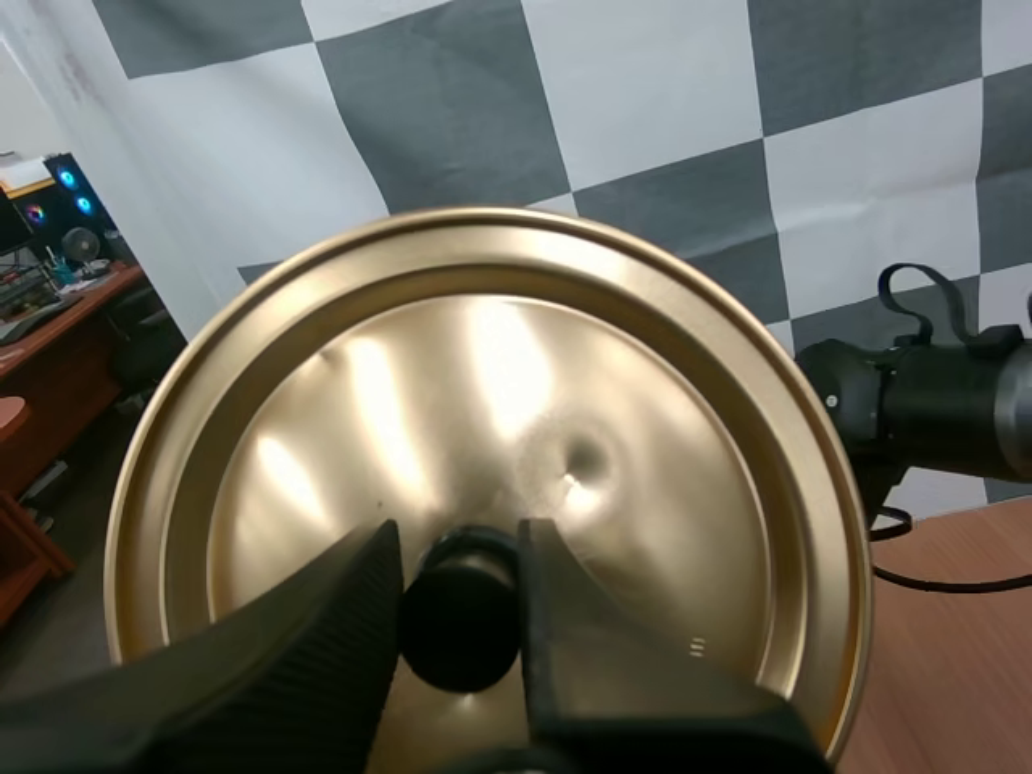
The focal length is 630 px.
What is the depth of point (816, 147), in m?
0.494
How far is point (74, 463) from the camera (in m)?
3.000
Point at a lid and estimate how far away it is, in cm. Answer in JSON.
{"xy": [442, 370], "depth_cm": 15.4}
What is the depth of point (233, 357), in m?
0.152
